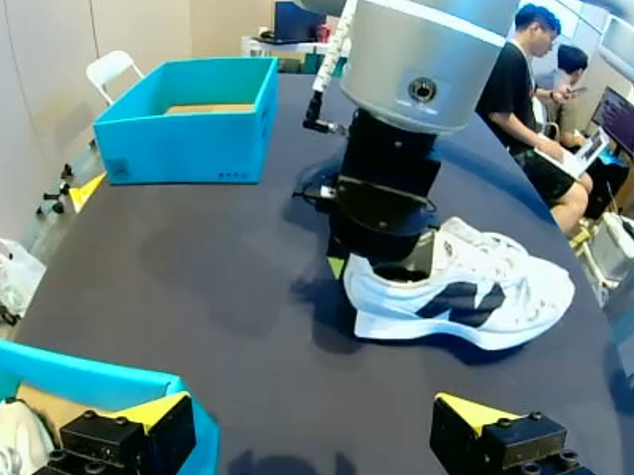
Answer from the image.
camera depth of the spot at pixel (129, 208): 525 mm
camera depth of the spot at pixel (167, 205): 535 mm
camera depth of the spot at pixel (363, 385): 345 mm
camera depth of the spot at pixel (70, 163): 1879 mm
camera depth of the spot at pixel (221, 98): 820 mm
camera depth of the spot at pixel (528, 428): 63 mm
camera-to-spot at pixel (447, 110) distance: 184 mm
